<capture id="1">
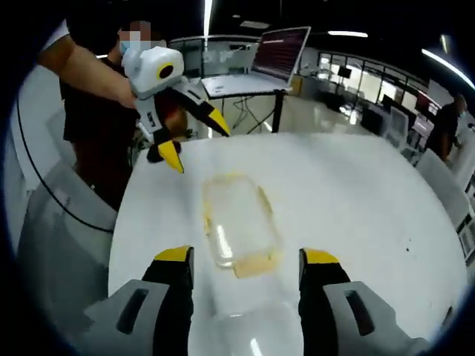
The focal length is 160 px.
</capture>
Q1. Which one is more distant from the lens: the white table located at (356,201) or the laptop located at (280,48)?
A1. The laptop

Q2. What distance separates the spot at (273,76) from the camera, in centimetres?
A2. 47.3 cm

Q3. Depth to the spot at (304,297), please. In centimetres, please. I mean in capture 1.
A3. 6.4 cm

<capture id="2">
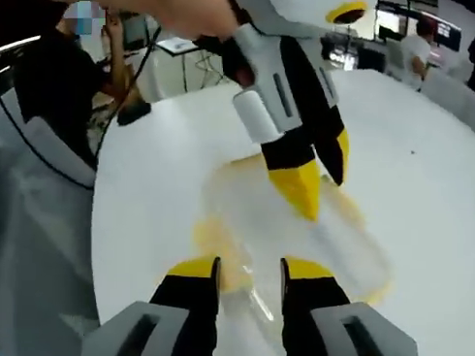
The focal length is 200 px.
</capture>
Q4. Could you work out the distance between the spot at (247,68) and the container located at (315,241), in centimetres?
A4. 19.7 cm

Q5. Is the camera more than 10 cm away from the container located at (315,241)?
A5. Yes

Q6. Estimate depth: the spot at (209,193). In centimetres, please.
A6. 28.2 cm

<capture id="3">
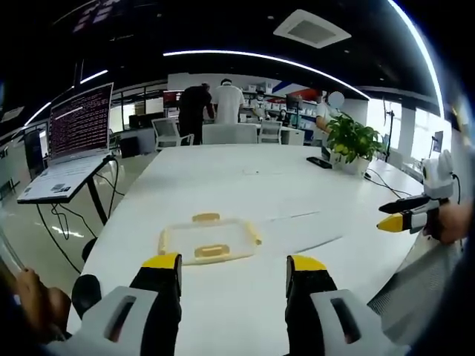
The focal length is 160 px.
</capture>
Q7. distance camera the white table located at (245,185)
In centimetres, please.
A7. 54.1 cm

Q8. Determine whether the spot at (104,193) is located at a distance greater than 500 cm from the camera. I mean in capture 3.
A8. No

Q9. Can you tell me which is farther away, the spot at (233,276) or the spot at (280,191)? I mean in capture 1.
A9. The spot at (280,191)

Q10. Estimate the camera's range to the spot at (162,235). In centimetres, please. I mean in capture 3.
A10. 30.6 cm

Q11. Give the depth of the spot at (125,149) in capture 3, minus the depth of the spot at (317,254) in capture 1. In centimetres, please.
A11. 344.9 cm

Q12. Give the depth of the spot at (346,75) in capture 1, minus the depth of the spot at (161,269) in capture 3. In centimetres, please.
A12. 292.1 cm

